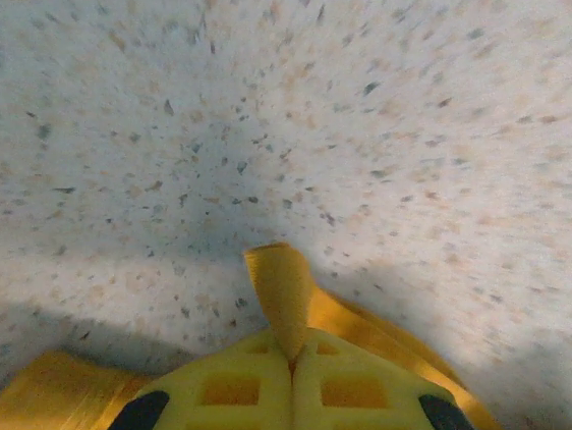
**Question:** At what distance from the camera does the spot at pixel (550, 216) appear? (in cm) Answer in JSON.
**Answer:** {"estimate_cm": 12.9}

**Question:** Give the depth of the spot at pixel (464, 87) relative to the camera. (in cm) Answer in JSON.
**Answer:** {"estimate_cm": 11.9}

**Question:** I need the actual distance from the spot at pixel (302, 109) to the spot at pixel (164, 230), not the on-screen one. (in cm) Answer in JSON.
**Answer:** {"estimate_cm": 5.3}

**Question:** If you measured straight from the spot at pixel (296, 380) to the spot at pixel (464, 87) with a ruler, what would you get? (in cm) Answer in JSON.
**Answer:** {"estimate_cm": 10.0}

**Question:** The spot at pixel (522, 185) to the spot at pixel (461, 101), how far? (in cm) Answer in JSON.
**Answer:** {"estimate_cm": 3.5}

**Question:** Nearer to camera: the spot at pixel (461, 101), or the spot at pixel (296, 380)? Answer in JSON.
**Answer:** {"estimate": "spot at pixel (296, 380)"}

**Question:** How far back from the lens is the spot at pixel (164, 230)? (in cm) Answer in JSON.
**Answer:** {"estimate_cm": 11.3}

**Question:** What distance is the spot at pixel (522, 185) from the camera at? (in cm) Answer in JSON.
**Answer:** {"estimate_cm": 12.6}

